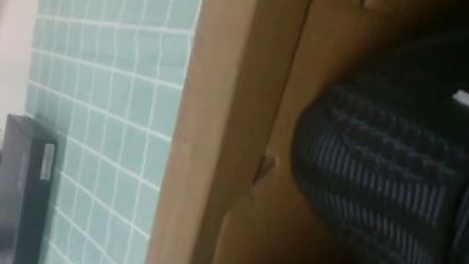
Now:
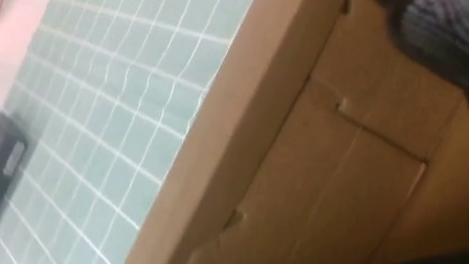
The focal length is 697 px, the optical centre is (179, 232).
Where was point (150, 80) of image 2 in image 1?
[162, 41]
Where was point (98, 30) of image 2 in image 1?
[96, 3]
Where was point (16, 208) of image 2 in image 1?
[63, 212]
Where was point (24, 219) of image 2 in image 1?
[74, 222]
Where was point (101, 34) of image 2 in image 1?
[100, 6]
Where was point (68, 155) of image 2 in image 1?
[99, 145]
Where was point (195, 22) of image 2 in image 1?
out of view
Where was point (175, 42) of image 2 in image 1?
out of view
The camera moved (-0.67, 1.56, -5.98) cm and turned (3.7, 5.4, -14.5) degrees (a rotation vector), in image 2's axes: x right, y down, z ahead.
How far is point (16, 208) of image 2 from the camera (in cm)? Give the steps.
Match in image 1: (63, 212)
Lens distortion: small
With the camera's turn undone = (63, 212) rotated by (-3.7, -5.4, 14.5) degrees = (-2, 219)
Parallax in x = -2 - 16 = -18 px
Pixels from centre = -2 - 179 = -181 px
Depth = (focal length * move right - pixels from centre * move ahead) / parallax = (697 * (-0.67) - (-181) * (-5.98)) / (-18) = (-466.99 - 1082.38) / (-18) = -1549.37 / (-18) = 86.1 cm
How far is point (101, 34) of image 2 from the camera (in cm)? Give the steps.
Match in image 1: (100, 6)
Lens distortion: small
With the camera's turn undone = (100, 6) rotated by (-3.7, -5.4, 14.5) degrees = (89, 32)
Parallax in x = 89 - 101 = -12 px
Pixels from centre = 89 - 179 = -90 px
Depth = (focal length * move right - pixels from centre * move ahead) / parallax = (697 * (-0.67) - (-90) * (-5.98)) / (-12) = (-466.99 - 538.2) / (-12) = -1005.19 / (-12) = 83.8 cm
